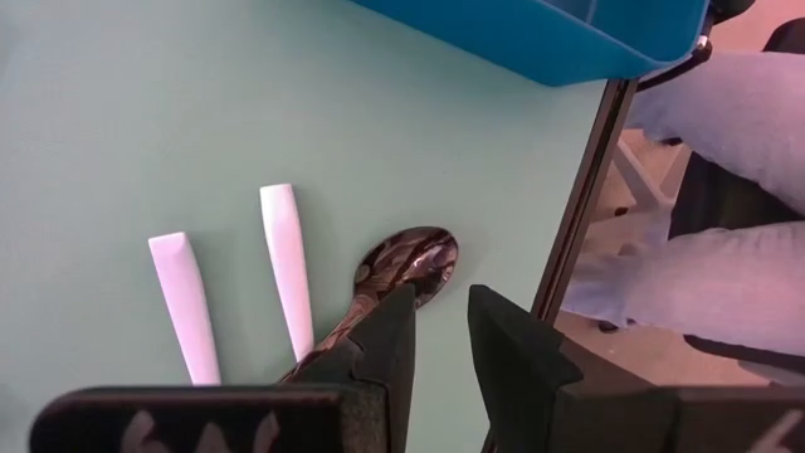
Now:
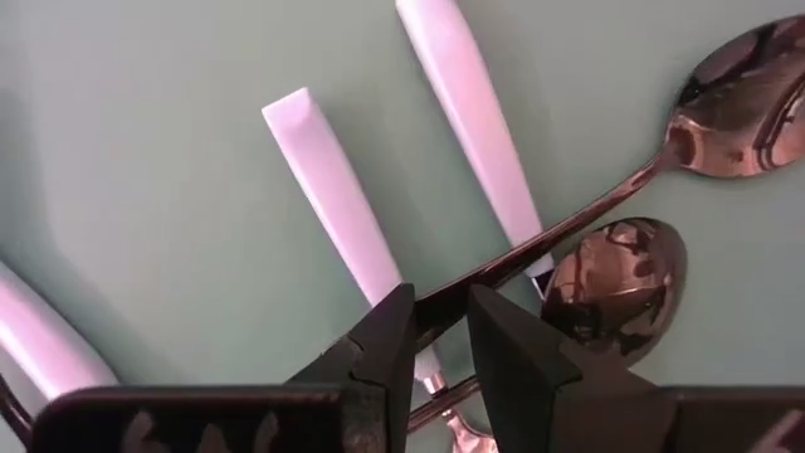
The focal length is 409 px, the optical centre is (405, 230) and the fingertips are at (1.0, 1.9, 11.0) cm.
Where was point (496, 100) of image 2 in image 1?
[303, 255]
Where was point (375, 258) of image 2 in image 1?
[205, 355]
